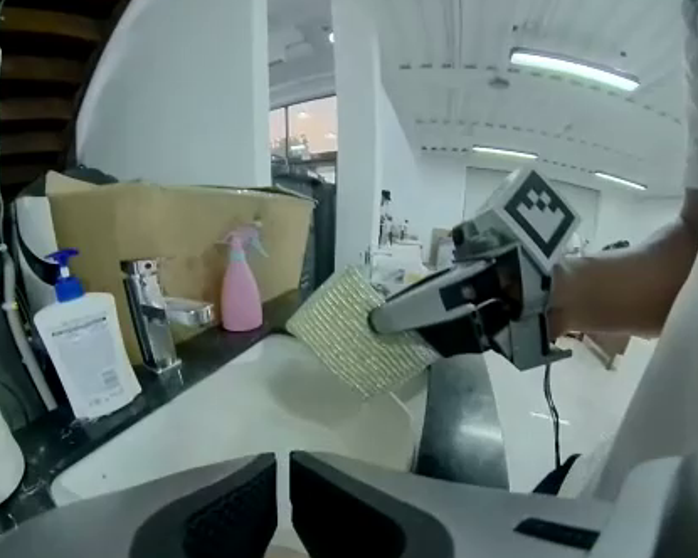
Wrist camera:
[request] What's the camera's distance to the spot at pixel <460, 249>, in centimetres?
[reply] Estimated at 26.0 cm.
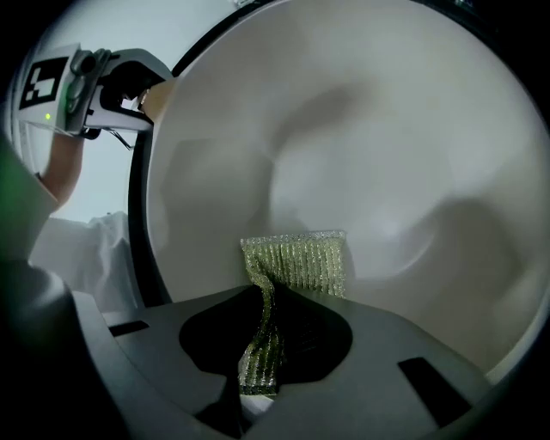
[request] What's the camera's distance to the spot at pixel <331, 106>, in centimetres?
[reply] Estimated at 9.6 cm.
